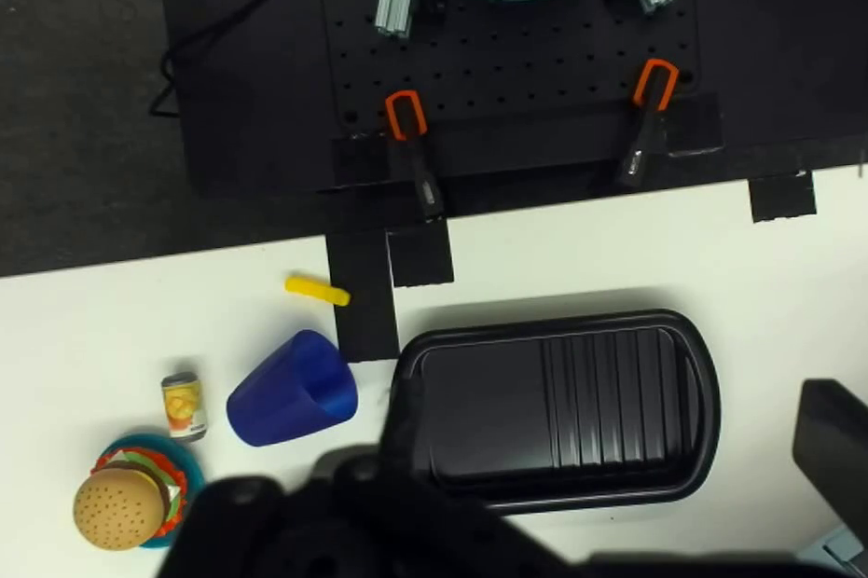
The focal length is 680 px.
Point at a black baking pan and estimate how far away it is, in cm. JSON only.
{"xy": [484, 405], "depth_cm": 56.0}
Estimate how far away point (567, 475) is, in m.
0.561
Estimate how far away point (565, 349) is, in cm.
55.0
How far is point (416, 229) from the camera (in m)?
0.555
